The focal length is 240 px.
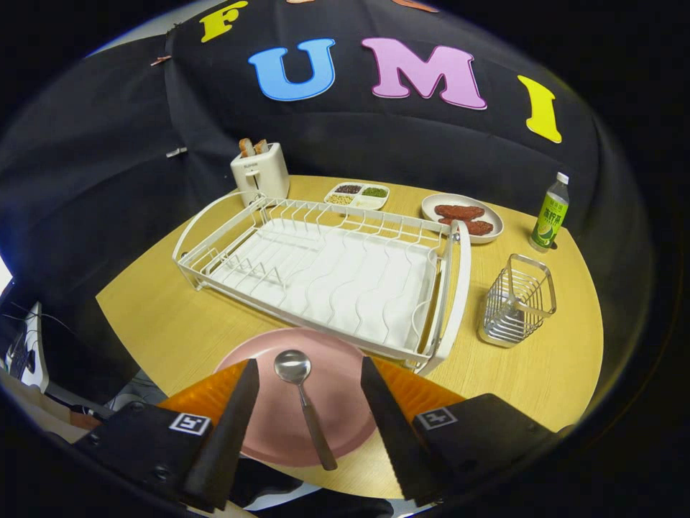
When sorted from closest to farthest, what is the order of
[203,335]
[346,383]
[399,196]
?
[346,383]
[203,335]
[399,196]

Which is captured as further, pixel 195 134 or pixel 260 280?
pixel 195 134

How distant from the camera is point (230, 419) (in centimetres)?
6.6

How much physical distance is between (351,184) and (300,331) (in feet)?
1.802

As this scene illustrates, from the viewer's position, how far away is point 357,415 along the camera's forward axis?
18.5 cm

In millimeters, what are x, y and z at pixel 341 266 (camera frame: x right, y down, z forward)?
(-5, 14, 389)

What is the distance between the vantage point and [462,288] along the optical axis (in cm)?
18.7

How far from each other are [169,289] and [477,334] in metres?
0.553

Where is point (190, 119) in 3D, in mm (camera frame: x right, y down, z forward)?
(-631, -719, 675)

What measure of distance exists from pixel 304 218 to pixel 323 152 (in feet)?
1.252

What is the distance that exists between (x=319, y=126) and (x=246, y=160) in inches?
13.46

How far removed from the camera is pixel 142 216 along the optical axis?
698 mm

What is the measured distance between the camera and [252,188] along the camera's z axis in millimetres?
533

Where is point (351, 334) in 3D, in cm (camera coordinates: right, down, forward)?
(0.8, 8.5, 22.4)

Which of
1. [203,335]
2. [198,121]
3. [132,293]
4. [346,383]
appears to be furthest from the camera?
[198,121]

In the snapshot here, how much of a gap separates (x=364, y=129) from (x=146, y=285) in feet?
2.597

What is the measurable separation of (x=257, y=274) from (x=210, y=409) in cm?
34.2

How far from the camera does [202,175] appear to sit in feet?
2.846

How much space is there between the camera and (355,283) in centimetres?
35.6

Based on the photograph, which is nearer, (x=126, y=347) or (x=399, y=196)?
(x=126, y=347)

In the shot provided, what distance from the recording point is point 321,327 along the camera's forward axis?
24.3 cm

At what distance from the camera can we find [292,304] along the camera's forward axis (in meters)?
0.331

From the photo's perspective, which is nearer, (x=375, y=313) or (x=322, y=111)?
(x=375, y=313)
